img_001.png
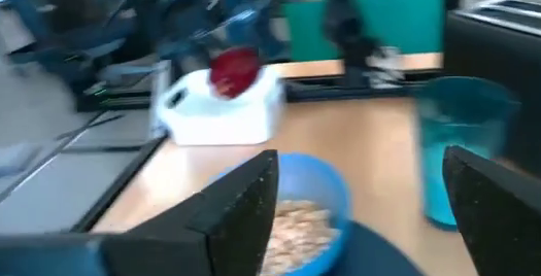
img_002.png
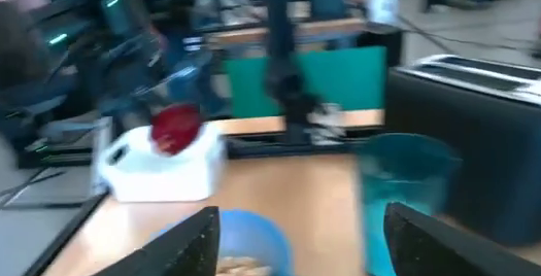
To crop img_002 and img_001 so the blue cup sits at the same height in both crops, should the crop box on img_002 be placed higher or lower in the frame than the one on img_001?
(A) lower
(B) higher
A
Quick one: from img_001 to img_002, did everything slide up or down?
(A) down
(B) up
A
